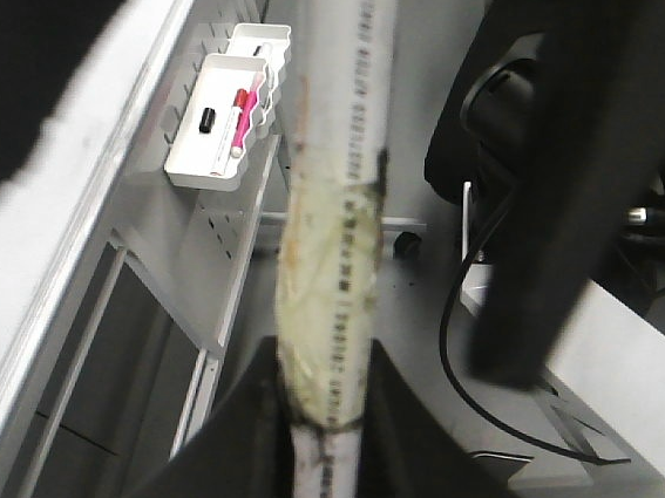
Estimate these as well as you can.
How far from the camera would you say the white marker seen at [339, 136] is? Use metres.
0.088 metres
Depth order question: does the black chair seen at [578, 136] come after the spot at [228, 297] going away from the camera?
no
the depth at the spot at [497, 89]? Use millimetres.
397 millimetres
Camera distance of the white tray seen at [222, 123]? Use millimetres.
706 millimetres
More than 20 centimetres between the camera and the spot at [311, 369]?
no
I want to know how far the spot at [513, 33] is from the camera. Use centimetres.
98.0 centimetres
